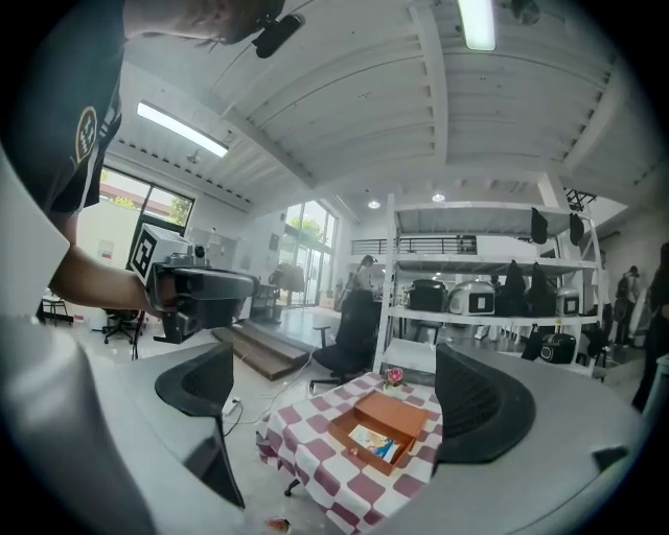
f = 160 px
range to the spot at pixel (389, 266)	1.2m.
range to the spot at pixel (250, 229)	3.4m.
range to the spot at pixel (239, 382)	1.3m.
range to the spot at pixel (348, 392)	0.6m.
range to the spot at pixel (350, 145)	1.7m.
